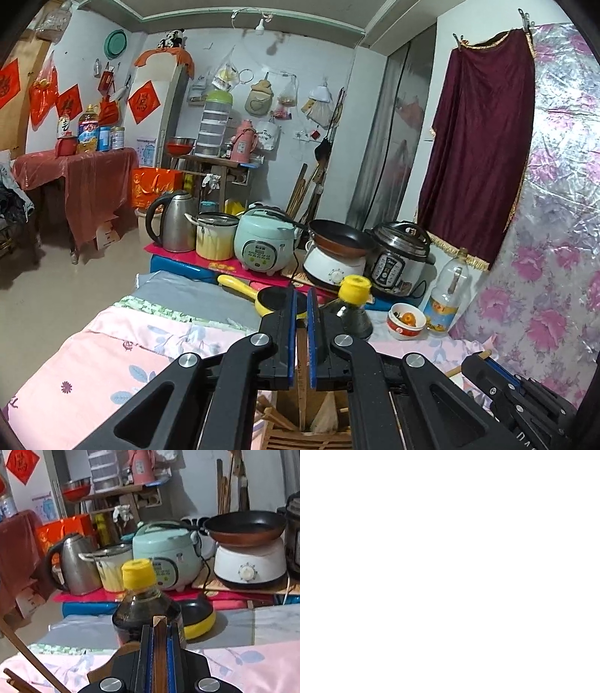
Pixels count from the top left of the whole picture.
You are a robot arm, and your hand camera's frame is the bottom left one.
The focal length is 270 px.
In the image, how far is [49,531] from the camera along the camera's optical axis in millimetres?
1957

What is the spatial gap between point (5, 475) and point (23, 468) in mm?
520

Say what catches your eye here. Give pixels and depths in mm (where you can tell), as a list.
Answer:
- dark sauce bottle (147, 611)
- rice cooker (167, 557): 783 mm
- pink tablecloth (290, 678): 374 mm
- frying pan (247, 528)
- yellow pan (197, 619): 600 mm

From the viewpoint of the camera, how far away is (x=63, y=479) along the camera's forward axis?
2331 millimetres

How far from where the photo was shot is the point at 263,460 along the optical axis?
178.8 cm

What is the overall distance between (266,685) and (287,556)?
0.484 metres

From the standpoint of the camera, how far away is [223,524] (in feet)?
2.644

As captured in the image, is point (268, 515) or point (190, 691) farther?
point (268, 515)

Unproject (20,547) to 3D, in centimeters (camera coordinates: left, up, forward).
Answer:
(97.2, 17.0, 183.2)

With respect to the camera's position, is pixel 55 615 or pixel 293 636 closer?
pixel 293 636

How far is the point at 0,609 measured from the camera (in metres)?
1.606

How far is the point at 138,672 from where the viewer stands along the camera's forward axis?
0.091m

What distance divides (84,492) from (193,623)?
5.656ft

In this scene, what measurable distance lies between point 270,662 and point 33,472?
2.366 m

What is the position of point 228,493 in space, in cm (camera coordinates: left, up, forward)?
(-64.7, 64.6, 208.0)

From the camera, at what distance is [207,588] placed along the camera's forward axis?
0.812 metres

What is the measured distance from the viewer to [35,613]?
6.456 feet

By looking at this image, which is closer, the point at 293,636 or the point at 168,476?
the point at 293,636
